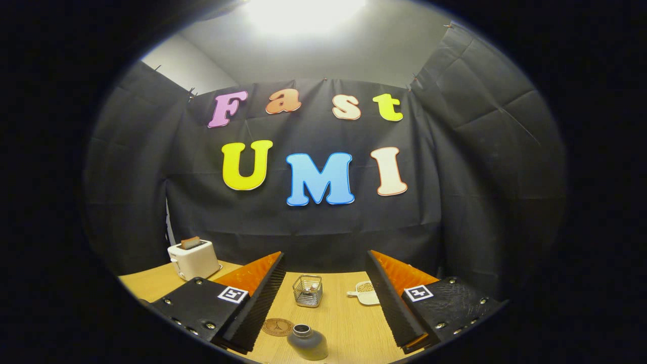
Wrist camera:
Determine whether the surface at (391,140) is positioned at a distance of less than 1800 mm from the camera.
Yes.
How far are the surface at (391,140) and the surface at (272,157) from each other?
663 mm.
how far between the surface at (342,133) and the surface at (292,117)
310 mm.
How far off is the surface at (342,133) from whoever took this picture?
859 mm.
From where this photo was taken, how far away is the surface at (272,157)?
831 mm.
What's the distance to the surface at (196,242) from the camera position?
518 mm.
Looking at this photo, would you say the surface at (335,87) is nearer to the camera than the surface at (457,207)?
No.
